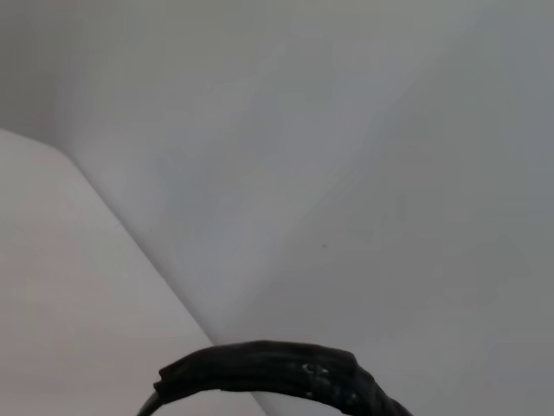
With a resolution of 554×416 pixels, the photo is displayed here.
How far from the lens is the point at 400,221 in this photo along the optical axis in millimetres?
461

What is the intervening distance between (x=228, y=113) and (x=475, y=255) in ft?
1.015

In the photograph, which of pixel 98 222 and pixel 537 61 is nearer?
pixel 537 61

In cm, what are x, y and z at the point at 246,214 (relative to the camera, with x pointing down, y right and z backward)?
(0.6, -3.9, -55.9)

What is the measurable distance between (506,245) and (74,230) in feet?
1.471

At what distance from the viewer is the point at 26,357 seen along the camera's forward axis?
1.281 feet

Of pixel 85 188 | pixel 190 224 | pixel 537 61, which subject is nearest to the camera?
pixel 537 61

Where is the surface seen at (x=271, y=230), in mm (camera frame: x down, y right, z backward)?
(21, -12, -539)

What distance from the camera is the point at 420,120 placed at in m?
0.460

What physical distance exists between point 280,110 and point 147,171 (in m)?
0.206

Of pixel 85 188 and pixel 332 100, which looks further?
pixel 85 188

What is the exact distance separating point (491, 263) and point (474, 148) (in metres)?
0.094

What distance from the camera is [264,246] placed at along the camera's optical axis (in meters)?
0.541

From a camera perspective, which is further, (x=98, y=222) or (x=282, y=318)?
(x=98, y=222)

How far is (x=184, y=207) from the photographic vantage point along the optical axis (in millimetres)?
613

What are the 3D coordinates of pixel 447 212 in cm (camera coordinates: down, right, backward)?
(0.3, 13.7, -43.8)

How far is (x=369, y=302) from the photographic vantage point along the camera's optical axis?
468mm

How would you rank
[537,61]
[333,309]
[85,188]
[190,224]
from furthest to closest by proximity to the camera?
[85,188] > [190,224] > [333,309] > [537,61]

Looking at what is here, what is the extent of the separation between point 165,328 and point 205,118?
24.1 centimetres

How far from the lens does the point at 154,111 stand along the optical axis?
0.663m

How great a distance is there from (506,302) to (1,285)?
0.408m

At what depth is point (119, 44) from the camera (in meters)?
0.717

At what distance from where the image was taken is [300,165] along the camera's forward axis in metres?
0.527
